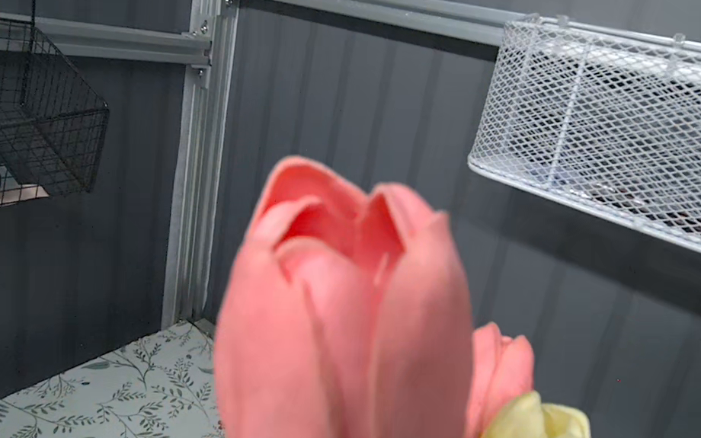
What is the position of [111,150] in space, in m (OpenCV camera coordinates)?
(-0.291, -0.080, 0.620)

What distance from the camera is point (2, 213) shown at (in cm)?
54.4

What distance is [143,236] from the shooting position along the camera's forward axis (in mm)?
700

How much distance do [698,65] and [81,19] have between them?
578 mm

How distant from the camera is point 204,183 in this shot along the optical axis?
71.9 cm

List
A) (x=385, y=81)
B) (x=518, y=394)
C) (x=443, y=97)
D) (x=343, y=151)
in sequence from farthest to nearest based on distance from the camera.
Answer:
1. (x=343, y=151)
2. (x=385, y=81)
3. (x=443, y=97)
4. (x=518, y=394)

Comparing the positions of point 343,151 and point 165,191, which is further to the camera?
point 165,191

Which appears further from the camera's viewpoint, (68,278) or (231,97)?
(231,97)

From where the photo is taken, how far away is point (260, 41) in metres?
0.644

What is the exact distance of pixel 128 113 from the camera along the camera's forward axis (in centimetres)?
62.1

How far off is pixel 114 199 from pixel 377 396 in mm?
649

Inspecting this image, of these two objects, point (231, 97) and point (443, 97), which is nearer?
point (443, 97)

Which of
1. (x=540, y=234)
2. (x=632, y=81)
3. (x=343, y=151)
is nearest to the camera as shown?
(x=632, y=81)

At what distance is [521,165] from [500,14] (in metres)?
0.160

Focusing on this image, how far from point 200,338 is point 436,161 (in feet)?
1.377

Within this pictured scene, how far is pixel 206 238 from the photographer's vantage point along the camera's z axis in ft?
2.444

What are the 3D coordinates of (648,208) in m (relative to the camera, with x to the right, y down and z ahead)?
(0.192, -0.007, 0.331)

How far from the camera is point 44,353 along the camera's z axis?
639 millimetres

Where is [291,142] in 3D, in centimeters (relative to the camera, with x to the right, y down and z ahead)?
(-7.5, -9.2, 64.1)

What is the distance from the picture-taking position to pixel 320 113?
23.97 inches

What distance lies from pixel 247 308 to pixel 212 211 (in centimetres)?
68.4

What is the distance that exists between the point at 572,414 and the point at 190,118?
622mm

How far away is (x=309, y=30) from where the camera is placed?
59.6 centimetres
